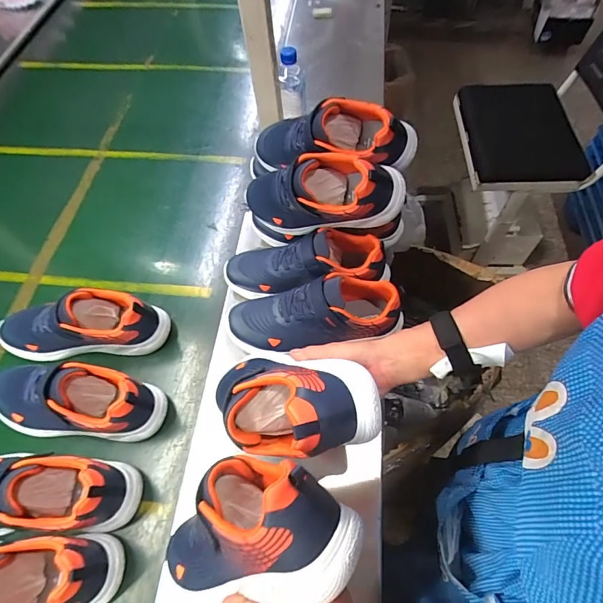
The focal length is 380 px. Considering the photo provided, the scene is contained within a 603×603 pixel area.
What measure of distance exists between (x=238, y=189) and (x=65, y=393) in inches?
19.66

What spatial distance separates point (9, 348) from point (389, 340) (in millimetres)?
604

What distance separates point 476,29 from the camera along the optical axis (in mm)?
1904

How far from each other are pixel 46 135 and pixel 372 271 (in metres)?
0.906

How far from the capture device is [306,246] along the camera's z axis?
1.902 feet

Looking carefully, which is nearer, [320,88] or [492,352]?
[492,352]

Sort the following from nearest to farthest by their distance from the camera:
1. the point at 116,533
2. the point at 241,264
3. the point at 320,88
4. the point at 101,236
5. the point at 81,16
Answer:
the point at 116,533 → the point at 241,264 → the point at 101,236 → the point at 320,88 → the point at 81,16

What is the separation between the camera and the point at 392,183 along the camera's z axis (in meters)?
0.512

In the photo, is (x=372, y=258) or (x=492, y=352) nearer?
(x=492, y=352)

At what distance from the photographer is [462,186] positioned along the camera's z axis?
140.4 centimetres

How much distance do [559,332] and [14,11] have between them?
4.979 ft

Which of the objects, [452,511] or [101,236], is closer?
[452,511]

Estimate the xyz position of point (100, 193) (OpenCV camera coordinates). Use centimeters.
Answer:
(-40.1, -21.5, 79.5)

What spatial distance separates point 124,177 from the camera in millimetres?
828

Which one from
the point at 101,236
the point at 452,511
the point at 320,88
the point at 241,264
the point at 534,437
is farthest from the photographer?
the point at 320,88

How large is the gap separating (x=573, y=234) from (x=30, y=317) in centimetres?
176.0

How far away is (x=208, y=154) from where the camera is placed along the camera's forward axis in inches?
34.27

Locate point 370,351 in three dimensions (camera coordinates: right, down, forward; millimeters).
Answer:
(76, 55, 416)

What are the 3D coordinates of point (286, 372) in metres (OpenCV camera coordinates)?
(-0.014, 0.071, 0.379)

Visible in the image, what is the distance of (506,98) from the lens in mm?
1075

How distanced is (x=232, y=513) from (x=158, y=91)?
949mm

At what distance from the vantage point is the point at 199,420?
0.579 m

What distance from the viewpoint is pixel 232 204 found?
0.797 m
